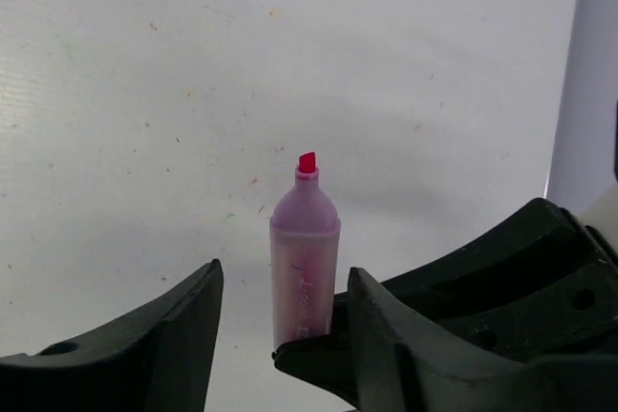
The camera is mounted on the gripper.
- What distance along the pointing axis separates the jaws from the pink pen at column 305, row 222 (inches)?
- 0.2 inches.
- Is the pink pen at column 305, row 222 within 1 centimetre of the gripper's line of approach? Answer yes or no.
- no
